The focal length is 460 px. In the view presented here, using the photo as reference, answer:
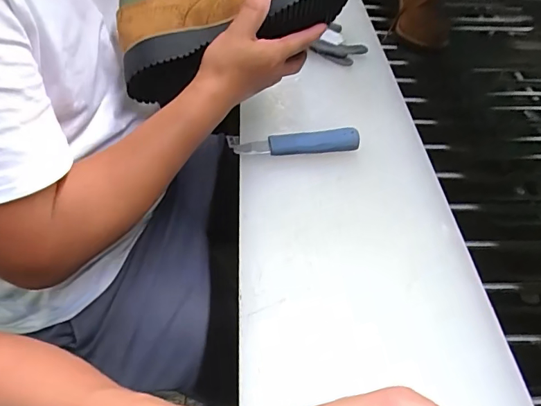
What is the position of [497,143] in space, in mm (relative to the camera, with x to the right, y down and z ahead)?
(519, -137, 1051)

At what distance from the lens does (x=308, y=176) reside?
1.862ft

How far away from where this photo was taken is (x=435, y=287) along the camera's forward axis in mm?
463

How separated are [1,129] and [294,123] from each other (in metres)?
0.375

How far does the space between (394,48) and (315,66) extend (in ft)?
1.004

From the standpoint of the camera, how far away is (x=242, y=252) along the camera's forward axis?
48.3 cm

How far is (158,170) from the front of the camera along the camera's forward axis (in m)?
0.432

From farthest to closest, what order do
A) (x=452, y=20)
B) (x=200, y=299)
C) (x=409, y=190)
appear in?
1. (x=452, y=20)
2. (x=200, y=299)
3. (x=409, y=190)

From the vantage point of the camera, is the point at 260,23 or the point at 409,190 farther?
the point at 409,190

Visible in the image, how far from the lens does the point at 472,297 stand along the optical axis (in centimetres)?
45.2

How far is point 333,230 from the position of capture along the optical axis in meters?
0.511

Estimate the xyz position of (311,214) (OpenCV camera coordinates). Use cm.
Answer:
(4.7, 1.3, 52.4)

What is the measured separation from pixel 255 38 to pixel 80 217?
248 mm

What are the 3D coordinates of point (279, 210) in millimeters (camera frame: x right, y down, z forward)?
(10, 9, 529)

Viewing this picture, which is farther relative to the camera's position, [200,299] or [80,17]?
[200,299]

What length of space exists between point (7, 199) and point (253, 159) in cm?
28.1

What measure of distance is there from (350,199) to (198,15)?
0.263 metres

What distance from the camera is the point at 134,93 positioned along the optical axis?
50.4 cm

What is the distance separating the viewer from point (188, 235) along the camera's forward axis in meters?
0.614

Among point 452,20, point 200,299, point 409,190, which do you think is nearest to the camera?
point 409,190

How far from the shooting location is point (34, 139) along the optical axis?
36.7cm

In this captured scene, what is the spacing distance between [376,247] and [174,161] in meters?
0.232

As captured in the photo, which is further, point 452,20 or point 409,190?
point 452,20
